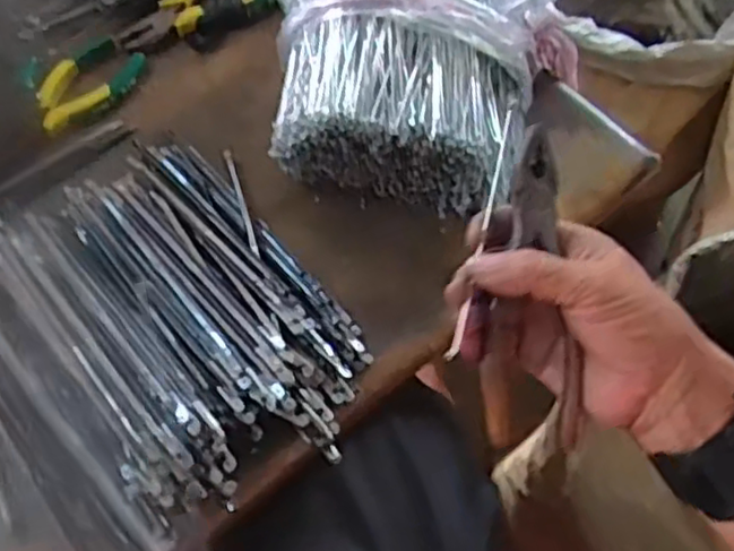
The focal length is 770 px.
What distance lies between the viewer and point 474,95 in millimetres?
507

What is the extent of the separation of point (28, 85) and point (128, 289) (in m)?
0.208

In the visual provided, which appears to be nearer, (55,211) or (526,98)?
(55,211)

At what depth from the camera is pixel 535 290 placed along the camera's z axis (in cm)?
35.2

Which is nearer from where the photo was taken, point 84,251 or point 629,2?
point 84,251

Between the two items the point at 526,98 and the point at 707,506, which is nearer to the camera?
the point at 707,506

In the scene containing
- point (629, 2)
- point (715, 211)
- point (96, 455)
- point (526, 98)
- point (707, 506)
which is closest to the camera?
point (707, 506)

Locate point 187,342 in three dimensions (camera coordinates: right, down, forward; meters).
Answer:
(-0.104, 0.038, 0.445)

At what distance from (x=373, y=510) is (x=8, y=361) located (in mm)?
240

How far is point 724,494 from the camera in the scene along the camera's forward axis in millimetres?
347

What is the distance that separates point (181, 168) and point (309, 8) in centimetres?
14.7

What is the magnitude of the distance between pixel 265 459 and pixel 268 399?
51mm

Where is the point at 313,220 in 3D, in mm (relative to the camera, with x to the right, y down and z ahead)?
(-38, -39, 539)

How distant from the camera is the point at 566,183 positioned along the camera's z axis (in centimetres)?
56.3

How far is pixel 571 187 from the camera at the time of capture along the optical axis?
56.1 cm

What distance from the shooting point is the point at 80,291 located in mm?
461

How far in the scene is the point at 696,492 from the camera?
35.6 centimetres

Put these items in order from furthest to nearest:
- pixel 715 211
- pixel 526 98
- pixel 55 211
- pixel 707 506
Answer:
1. pixel 715 211
2. pixel 526 98
3. pixel 55 211
4. pixel 707 506

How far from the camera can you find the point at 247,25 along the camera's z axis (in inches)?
24.05

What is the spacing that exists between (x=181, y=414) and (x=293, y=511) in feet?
0.304

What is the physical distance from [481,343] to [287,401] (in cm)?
12.1

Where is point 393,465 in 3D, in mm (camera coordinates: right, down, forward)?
(16, 120, 492)

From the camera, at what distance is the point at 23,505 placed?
1.463ft
